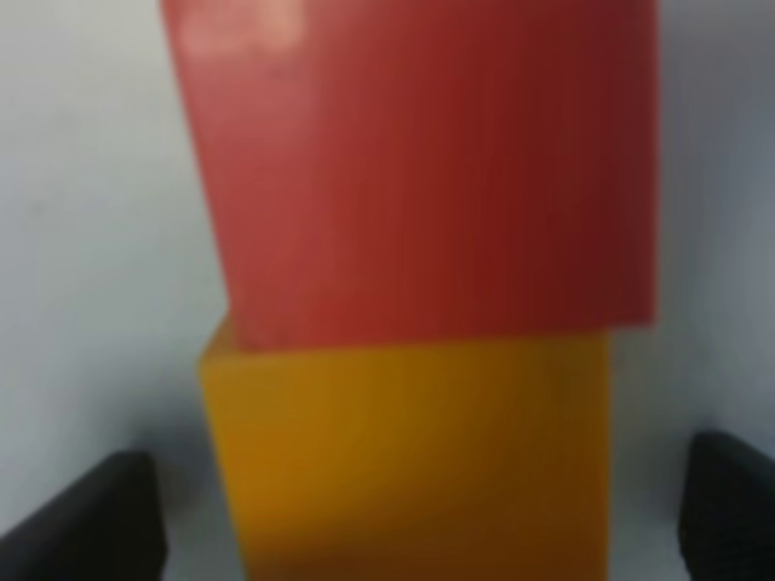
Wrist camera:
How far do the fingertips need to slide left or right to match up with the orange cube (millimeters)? 2 mm left
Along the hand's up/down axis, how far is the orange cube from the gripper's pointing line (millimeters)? 21 mm up
